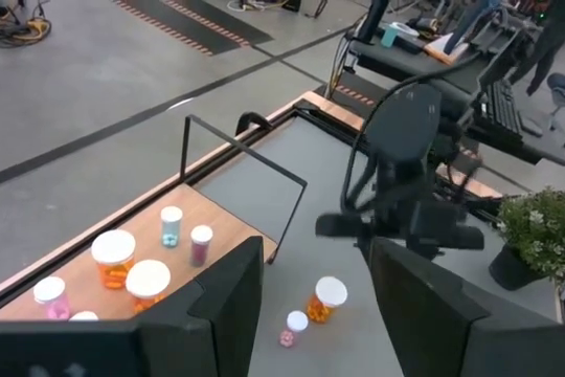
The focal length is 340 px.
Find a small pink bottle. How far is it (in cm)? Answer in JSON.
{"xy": [50, 287], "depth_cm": 33.6}
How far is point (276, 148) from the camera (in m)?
0.72
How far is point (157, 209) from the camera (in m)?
0.50
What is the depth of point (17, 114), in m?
1.71
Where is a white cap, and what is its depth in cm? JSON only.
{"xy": [113, 245], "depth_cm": 37.4}
